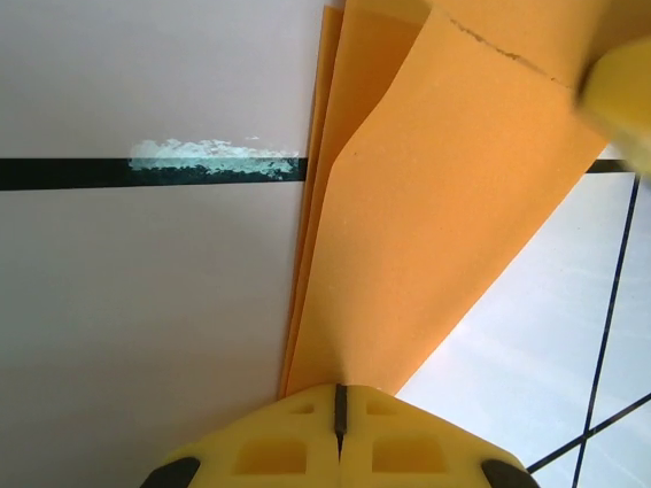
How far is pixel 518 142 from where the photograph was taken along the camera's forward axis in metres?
0.10

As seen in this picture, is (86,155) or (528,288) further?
(528,288)

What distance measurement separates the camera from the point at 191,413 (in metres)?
0.08

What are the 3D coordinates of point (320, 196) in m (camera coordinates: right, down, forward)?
(-0.001, -0.008, 0.082)

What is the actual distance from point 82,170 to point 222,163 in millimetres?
20

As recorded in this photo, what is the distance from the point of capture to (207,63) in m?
0.07

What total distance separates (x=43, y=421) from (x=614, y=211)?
0.16 meters

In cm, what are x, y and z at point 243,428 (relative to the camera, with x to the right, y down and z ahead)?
(-1.3, 3.0, 7.3)

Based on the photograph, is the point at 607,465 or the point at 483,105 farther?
the point at 607,465

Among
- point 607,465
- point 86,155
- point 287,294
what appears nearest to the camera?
point 86,155

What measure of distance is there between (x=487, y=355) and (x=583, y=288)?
0.05m

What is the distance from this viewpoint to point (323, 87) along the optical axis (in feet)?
0.25

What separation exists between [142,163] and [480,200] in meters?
0.07

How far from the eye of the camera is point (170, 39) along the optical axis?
0.06 meters

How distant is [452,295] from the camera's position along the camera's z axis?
0.11 metres

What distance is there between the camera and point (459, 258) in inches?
4.12

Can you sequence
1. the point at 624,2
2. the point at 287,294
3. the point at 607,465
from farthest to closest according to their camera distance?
1. the point at 607,465
2. the point at 624,2
3. the point at 287,294

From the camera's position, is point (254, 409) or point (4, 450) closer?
point (4, 450)

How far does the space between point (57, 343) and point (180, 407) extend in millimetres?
23

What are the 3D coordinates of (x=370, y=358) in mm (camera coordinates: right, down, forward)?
(10, 25, 97)

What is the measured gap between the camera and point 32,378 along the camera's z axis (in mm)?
64

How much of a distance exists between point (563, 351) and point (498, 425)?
0.03 m

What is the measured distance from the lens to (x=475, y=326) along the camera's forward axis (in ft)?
0.38
